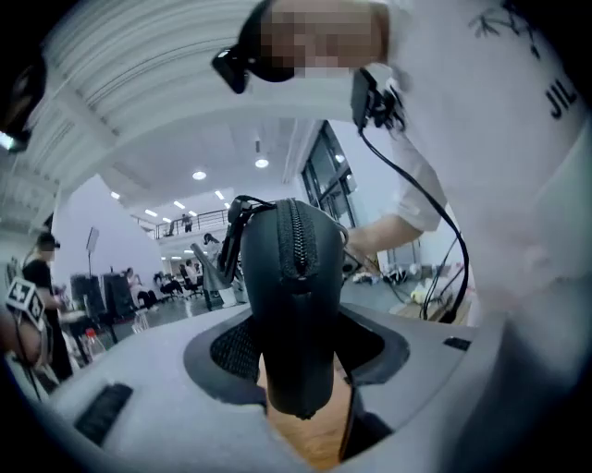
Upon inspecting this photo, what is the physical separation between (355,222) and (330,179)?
1.589 m

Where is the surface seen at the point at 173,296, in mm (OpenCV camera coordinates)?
(-3785, 1883, 3301)

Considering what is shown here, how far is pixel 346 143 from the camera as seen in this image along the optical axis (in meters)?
2.765

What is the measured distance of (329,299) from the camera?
79 mm

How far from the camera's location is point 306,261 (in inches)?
2.91

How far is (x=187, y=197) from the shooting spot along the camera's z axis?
193.11 inches

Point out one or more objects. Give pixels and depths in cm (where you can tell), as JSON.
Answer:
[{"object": "glasses case", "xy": [294, 306]}, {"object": "zipper", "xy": [297, 236], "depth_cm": 7.6}]

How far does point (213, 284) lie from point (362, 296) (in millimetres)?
1957

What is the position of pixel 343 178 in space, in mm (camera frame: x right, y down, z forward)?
(1388, -1654, 3777)

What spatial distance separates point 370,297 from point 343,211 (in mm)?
2898

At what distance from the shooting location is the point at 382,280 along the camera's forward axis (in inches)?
81.25

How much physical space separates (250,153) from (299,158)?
6.066ft

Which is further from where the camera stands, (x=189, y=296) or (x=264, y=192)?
(x=264, y=192)

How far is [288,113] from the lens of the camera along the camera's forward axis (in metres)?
1.340

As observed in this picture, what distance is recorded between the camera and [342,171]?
3579 millimetres

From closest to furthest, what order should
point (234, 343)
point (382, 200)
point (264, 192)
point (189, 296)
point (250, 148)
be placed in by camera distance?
point (234, 343) → point (382, 200) → point (189, 296) → point (250, 148) → point (264, 192)

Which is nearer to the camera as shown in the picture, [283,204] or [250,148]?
[283,204]

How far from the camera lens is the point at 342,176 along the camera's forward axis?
12.109ft
